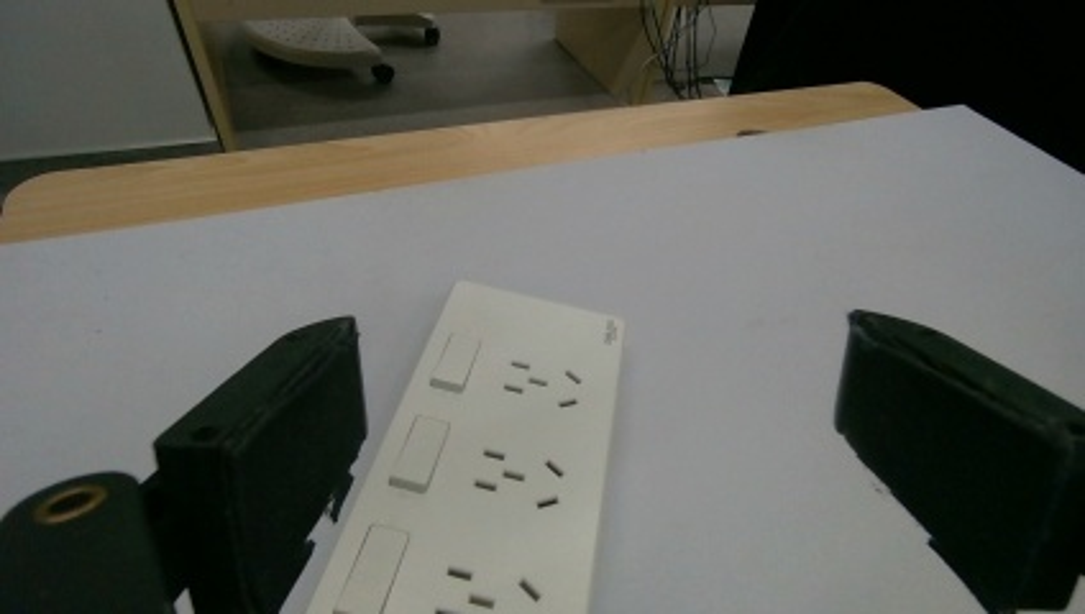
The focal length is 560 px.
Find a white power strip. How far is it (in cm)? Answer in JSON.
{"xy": [469, 538], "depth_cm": 18.8}
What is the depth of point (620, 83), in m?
1.750
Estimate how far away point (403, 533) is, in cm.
18.6
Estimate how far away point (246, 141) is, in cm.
140.6
